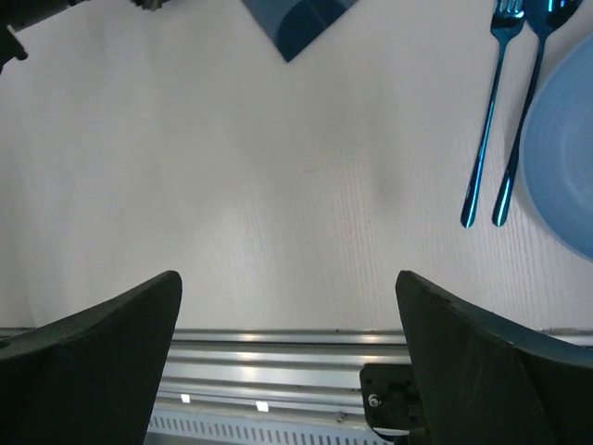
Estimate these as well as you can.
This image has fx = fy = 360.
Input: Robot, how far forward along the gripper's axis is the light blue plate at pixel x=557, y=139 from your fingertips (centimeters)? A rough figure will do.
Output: Approximately 16 centimeters
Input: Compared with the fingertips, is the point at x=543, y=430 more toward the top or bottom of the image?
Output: Bottom
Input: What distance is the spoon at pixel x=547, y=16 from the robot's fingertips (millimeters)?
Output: Approximately 299 millimeters
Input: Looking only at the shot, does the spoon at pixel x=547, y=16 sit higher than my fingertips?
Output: Yes
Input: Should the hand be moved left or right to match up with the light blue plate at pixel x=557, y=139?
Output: Right
